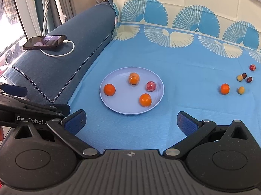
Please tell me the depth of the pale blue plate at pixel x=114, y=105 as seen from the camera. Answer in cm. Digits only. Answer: 41.5
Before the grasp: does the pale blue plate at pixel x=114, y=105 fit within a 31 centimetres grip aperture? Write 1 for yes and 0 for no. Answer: 1
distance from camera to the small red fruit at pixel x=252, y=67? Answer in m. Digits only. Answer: 0.480
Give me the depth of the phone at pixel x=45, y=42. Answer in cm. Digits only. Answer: 39.7
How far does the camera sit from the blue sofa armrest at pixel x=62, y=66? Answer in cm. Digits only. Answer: 40.6
